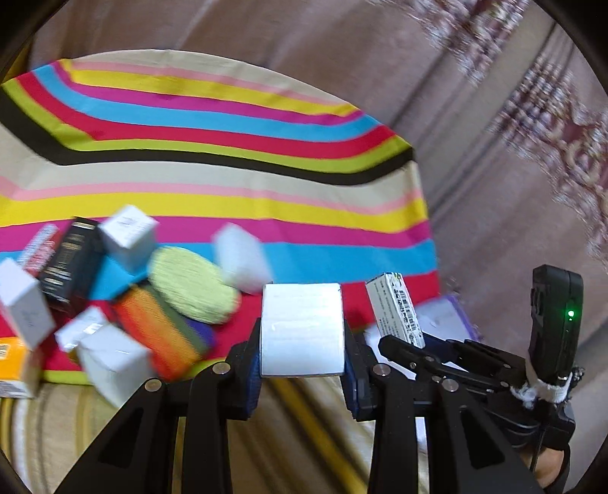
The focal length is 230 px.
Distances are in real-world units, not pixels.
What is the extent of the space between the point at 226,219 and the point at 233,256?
9.8 centimetres

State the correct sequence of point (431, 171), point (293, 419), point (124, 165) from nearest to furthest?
point (293, 419), point (124, 165), point (431, 171)

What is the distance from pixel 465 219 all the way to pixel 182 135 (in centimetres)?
107.1

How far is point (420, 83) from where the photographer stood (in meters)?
0.46

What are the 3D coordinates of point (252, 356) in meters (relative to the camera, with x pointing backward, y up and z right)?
(-0.086, -0.037, -0.019)

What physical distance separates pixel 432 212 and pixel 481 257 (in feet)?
1.04

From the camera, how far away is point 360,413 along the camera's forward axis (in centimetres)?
6.2

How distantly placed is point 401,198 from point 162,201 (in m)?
0.46

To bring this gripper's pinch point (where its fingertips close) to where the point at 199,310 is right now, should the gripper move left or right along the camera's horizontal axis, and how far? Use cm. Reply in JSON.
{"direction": "left", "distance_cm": 7.0}

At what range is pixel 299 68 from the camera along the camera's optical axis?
1.551ft

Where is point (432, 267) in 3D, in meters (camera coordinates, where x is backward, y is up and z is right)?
(-0.432, -0.010, 0.275)

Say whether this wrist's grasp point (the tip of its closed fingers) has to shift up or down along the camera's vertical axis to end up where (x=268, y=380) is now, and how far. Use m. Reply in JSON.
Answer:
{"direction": "down", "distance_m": 0.055}

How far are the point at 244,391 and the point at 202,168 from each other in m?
0.34

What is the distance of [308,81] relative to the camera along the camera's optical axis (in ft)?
1.70

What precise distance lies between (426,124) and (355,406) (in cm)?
75.4

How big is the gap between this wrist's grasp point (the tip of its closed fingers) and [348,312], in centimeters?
15.2

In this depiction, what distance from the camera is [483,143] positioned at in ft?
2.19

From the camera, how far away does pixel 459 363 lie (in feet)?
0.48

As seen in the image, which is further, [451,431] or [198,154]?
[198,154]

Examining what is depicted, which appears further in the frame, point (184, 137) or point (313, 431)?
point (184, 137)

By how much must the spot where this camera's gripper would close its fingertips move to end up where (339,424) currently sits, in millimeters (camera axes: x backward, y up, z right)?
(-6, -80, 28)

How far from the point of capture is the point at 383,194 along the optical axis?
1.599 feet

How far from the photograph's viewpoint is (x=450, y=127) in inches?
21.53

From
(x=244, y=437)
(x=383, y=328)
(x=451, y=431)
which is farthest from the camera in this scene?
(x=383, y=328)

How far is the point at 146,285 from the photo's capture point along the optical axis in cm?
15.2

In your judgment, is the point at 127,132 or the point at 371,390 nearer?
the point at 371,390

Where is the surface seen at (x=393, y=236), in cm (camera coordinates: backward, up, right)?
(-45.6, 5.4, 19.4)
